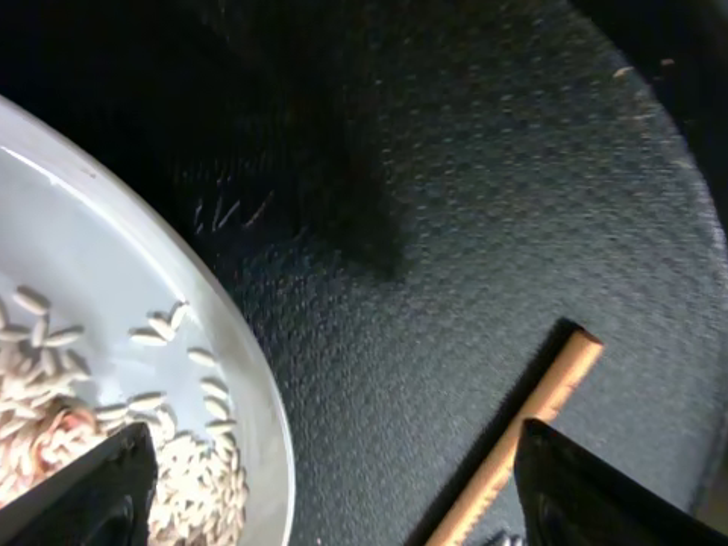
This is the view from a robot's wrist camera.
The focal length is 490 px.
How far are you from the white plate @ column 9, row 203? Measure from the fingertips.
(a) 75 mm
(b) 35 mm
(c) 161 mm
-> a
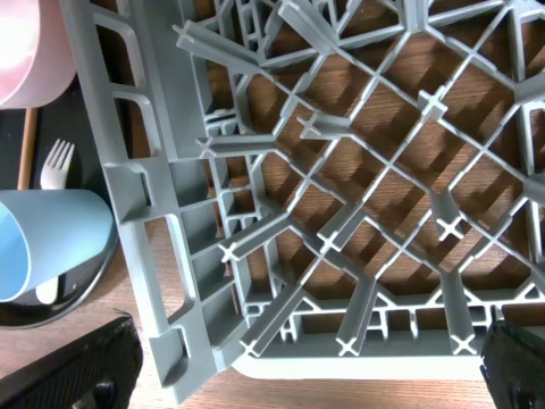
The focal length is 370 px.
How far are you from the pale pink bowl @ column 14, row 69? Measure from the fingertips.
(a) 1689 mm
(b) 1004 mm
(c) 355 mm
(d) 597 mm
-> c
